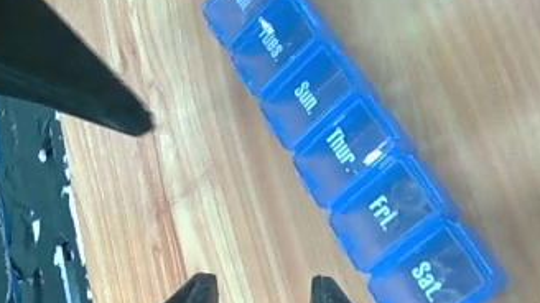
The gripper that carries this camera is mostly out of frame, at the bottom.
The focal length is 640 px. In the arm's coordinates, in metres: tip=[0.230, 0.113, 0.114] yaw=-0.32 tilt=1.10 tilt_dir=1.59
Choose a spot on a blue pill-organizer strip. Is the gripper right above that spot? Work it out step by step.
Blue pill-organizer strip: at (432, 270)
Spot straight below the gripper: (401, 294)
Offset right in the picture ~ 0.011 m
Offset up in the picture ~ 0.007 m
Picture right, in the arm's axes = (cos(yaw), sin(yaw)) = (cos(-0.32), sin(-0.32)) = (0.949, -0.315)
Picture up, in the arm's axes = (-sin(yaw), cos(yaw)) = (0.315, 0.949)
Move = offset right * picture right + offset up * picture up = 0.011 * (0.949, -0.315) + 0.007 * (0.315, 0.949) = (0.013, 0.003) m
Goal = tip + move = (0.230, 0.113) + (0.013, 0.003) = (0.243, 0.116) m
Distance to move = sqrt(0.013**2 + 0.003**2) = 0.013 m
Lined up (within 0.02 m)? 0.013 < 0.02, so yes
